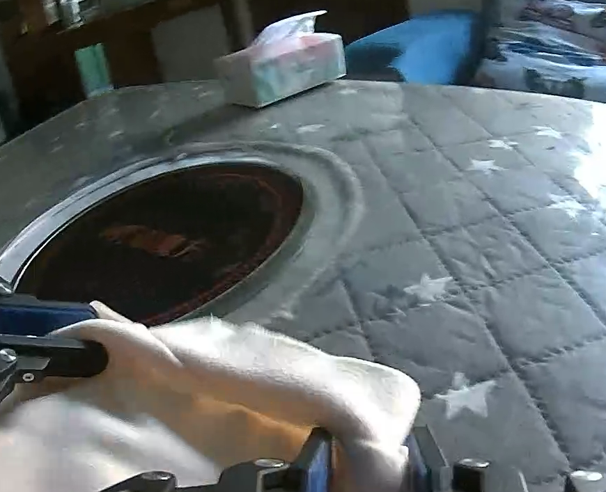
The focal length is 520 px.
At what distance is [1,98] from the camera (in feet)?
13.249

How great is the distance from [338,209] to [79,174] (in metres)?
0.328

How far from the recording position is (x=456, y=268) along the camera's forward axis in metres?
0.255

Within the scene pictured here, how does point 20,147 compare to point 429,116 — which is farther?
point 20,147

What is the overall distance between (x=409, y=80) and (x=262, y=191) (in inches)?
40.56

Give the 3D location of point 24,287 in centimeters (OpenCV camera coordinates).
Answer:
(-21.2, 2.4, 34.9)

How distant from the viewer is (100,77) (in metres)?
3.962

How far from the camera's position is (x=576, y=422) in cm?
16.3

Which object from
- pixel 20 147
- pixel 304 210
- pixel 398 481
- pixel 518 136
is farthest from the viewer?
pixel 20 147

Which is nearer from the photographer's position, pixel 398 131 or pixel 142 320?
pixel 142 320

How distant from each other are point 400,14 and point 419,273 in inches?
84.30

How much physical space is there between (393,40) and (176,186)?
1.126m

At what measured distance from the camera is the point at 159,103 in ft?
2.251

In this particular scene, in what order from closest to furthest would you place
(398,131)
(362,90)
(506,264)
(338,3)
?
(506,264) < (398,131) < (362,90) < (338,3)

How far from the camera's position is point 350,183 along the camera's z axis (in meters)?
0.360

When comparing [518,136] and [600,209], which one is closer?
[600,209]

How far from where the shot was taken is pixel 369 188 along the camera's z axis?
34.7 centimetres

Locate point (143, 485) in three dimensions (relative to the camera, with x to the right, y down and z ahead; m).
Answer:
(-0.030, 0.041, 0.081)

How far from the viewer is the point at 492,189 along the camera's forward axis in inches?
12.50

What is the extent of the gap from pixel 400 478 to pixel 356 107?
434 millimetres

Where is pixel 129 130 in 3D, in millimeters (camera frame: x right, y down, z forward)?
(-218, -148, 612)

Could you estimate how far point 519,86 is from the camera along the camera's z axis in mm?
1389

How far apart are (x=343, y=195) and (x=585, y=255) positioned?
0.534 ft
